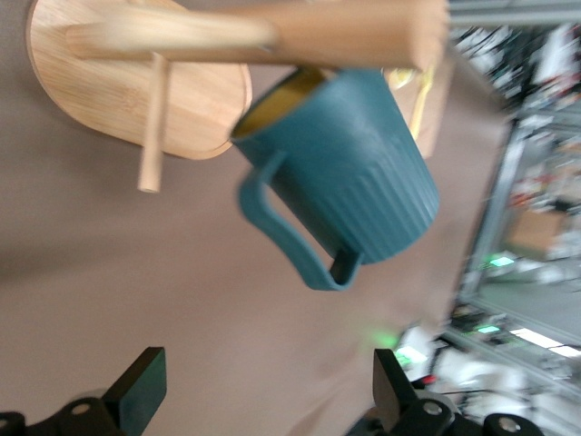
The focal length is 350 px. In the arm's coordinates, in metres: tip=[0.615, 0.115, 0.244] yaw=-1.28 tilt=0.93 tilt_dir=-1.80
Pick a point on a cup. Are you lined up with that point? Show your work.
Cup: at (328, 141)
Spot straight below the gripper: (64, 208)
Offset right in the picture ≈ 0.050 m
Offset up in the picture ≈ 0.089 m
Picture right, in the arm's axes = (cos(yaw), sin(yaw)) = (cos(-1.28), sin(-1.28)) = (0.287, -0.958)
Picture up, in the arm's axes = (-sin(yaw), cos(yaw)) = (0.958, 0.287)
Move = offset right × picture right + offset up × picture up = 0.050 × (0.287, -0.958) + 0.089 × (0.958, 0.287) = (0.100, -0.022) m
Target = tip + move = (0.615, 0.115) + (0.100, -0.022) = (0.715, 0.093) m
Length of the move = √(0.100² + (-0.022)²) = 0.102 m
Lined up (within 0.02 m)? 0.102 ≥ 0.02, so no
